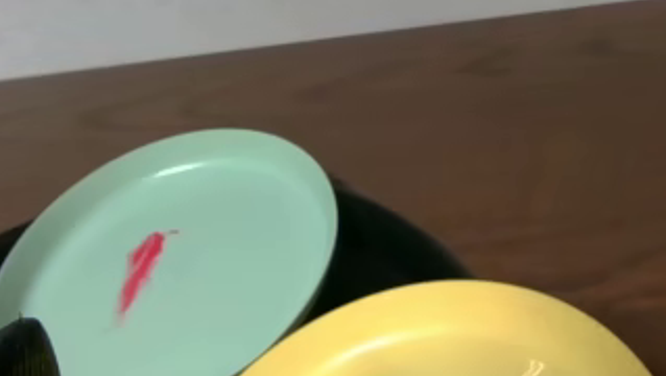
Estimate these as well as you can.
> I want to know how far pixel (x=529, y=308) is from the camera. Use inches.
11in.
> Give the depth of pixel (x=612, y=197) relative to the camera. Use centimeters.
38cm.
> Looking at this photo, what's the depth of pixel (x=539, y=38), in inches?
22in.
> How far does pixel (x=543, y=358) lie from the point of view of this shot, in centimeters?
26cm.
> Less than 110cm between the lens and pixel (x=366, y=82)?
Yes.
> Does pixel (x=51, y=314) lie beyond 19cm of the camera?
Yes.
